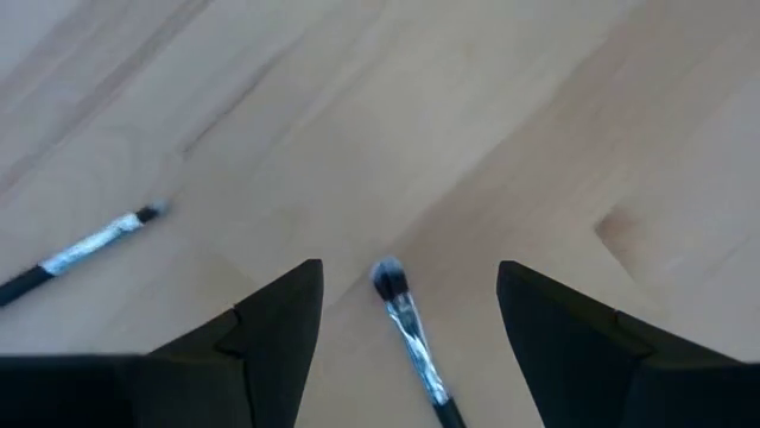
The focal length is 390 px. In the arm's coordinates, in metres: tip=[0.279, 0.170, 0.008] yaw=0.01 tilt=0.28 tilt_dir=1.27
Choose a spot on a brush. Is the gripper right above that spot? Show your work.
Brush: at (410, 327)
Spot straight below the gripper: (403, 260)
Offset right in the picture ≈ 0.002 m
Offset up in the picture ≈ -0.023 m
Picture right, in the arm's axes = (cos(yaw), sin(yaw)) = (cos(0.01), sin(0.01)) = (1.000, 0.010)
Picture up, in the arm's axes = (-sin(yaw), cos(yaw)) = (-0.010, 1.000)
Move = offset right × picture right + offset up × picture up = 0.002 × (1.000, 0.010) + (-0.023) × (-0.010, 1.000) = (0.002, -0.023) m
Goal = tip + move = (0.279, 0.170) + (0.002, -0.023) = (0.281, 0.147) m
Length of the move = √(0.002² + (-0.023)²) = 0.023 m
Lined up (within 0.02 m)? 0.023 ≥ 0.02, so no
